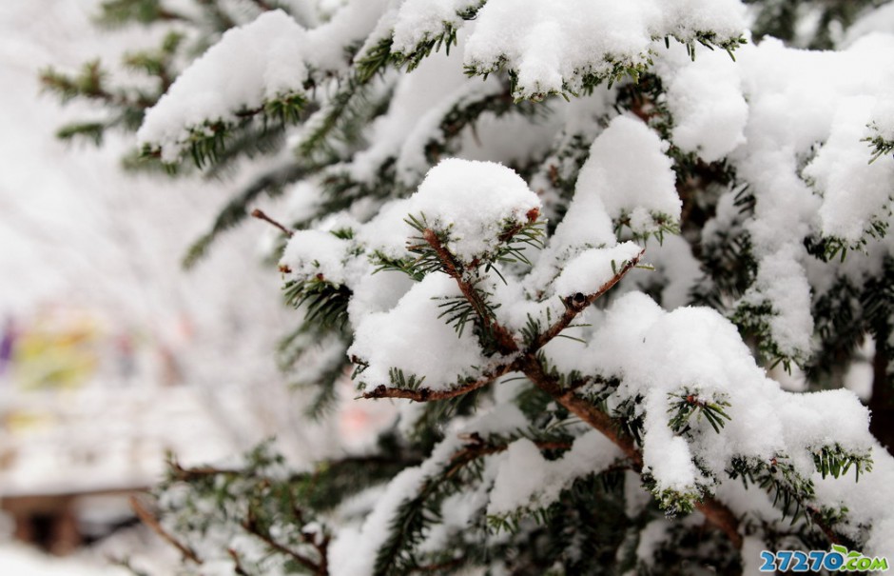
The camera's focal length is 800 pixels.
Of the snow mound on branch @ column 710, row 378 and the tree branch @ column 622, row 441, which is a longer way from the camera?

the tree branch

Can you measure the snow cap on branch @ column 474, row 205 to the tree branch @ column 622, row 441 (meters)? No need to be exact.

0.22 metres

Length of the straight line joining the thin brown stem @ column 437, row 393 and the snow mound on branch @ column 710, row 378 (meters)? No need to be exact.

0.16 metres

